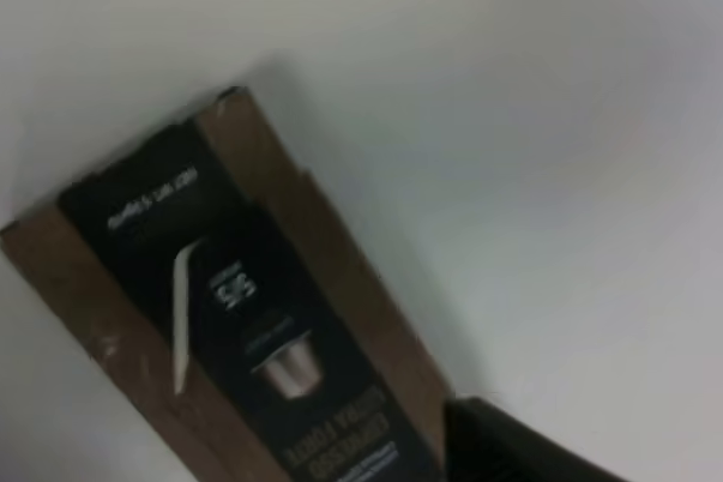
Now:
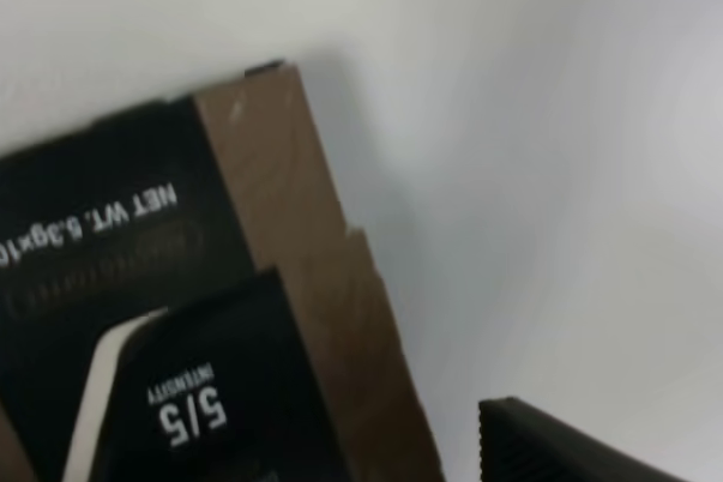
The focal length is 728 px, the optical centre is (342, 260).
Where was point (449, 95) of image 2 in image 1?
[394, 103]
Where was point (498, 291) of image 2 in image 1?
[456, 223]
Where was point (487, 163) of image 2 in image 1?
[430, 141]
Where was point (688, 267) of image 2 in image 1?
[590, 180]
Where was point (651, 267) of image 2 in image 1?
[562, 185]
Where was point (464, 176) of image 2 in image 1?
[416, 153]
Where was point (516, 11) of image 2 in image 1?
[427, 38]
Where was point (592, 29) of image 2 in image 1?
[483, 36]
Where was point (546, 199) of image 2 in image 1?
[476, 155]
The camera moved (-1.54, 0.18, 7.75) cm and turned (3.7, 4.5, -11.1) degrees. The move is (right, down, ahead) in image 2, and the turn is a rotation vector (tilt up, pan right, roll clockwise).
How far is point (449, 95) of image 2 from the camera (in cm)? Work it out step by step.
Same point in image 1: (394, 103)
Lens distortion: small
With the camera's turn undone = (394, 103) rotated by (-3.7, -4.5, 11.1) degrees = (361, 159)
Shift in x = 361 - 449 = -88 px
Pixels from centre = 361 - 342 = 19 px
Depth = (focal length · move right - pixels from centre · move ahead) / shift = (728 · (-1.54) - 19 · 7.75) / (-88) = (-1121.12 - 147.25) / (-88) = -1268.37 / (-88) = 14.4 cm
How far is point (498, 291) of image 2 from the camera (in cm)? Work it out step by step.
Same point in image 1: (456, 223)
Lens distortion: small
With the camera's turn undone = (456, 223) rotated by (-3.7, -4.5, 11.1) degrees = (399, 287)
Shift in x = 399 - 498 = -99 px
Pixels from centre = 399 - 342 = 57 px
Depth = (focal length · move right - pixels from centre · move ahead) / shift = (728 · (-1.54) - 57 · 7.75) / (-99) = (-1121.12 - 441.75) / (-99) = -1562.87 / (-99) = 15.8 cm
